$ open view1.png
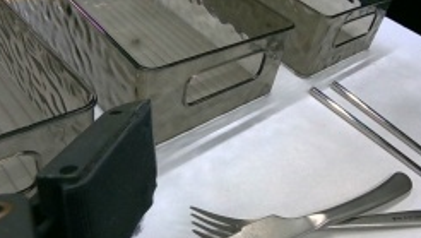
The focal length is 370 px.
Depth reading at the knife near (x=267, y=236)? 23.0 cm
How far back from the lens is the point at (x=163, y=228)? 24.3 cm
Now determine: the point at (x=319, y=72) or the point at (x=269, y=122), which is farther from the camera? the point at (x=319, y=72)
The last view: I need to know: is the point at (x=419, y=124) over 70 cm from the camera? no
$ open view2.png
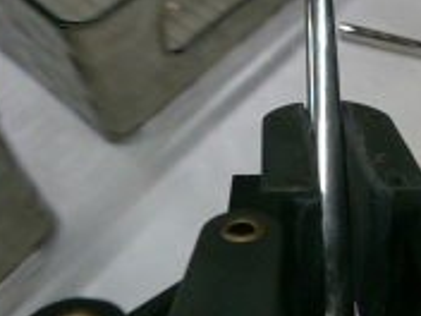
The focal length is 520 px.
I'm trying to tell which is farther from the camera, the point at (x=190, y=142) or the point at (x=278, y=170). the point at (x=190, y=142)
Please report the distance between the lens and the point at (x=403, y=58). 25.5 cm
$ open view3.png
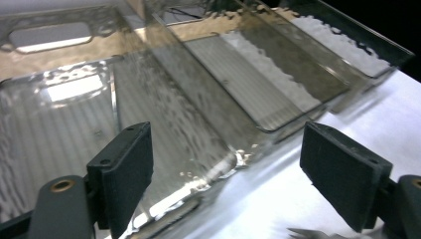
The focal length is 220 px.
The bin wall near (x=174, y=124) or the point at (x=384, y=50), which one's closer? the bin wall near (x=174, y=124)
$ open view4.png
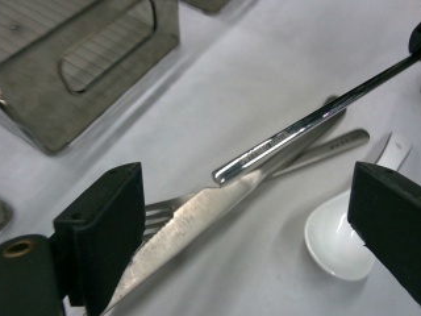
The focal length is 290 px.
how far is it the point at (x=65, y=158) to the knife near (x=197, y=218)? 10.5 cm
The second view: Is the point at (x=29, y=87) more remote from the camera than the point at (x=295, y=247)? yes
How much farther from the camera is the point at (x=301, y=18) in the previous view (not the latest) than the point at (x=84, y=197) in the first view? 41.1 cm
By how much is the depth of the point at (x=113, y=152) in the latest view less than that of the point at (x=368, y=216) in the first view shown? 6.3 cm
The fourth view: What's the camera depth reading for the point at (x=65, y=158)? 20.0 cm
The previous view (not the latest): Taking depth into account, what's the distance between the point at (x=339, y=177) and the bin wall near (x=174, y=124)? 18.9 cm
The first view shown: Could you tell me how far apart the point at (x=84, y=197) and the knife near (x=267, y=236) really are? 18.3 cm
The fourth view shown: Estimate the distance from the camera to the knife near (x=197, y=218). 16.5 cm
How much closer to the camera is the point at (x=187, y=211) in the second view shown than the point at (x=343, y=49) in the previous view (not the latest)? 20.4 cm
